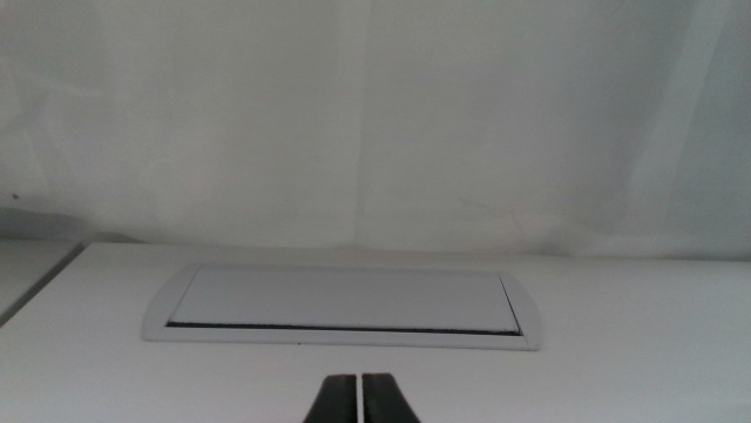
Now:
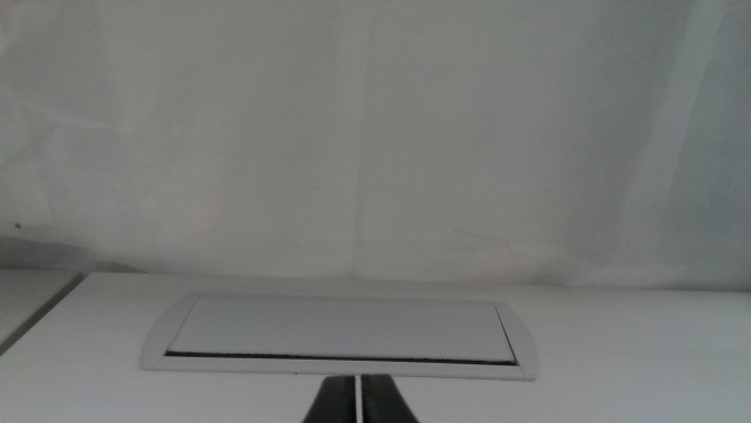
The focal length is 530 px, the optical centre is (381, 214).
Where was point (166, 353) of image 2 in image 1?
[167, 323]
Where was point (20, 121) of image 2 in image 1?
[13, 89]
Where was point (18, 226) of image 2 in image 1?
[15, 196]
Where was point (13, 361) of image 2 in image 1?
[14, 332]
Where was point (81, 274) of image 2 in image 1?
[81, 244]
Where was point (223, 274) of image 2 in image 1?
[224, 244]
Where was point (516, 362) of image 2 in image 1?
[521, 332]
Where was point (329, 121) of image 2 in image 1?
[329, 87]
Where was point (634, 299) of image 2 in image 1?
[640, 268]
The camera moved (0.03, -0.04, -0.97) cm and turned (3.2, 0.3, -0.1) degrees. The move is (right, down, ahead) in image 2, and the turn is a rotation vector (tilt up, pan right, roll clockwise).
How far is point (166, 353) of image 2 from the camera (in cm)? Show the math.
Same point in image 1: (167, 323)
Lens distortion: small
With the camera's turn undone = (167, 323) rotated by (-3.2, -0.3, 0.1) degrees = (161, 354)
Shift in x = 161 - 166 = -5 px, too small to triangulate
Depth by eye ~ 44.8 cm
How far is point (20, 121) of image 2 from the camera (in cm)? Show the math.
Same point in image 1: (13, 89)
Lens distortion: small
With the camera's turn undone = (13, 89) rotated by (-3.2, -0.3, 0.1) degrees = (13, 119)
Shift in x = 13 - 20 = -7 px, too small to triangulate
Depth by eye ~ 51.3 cm
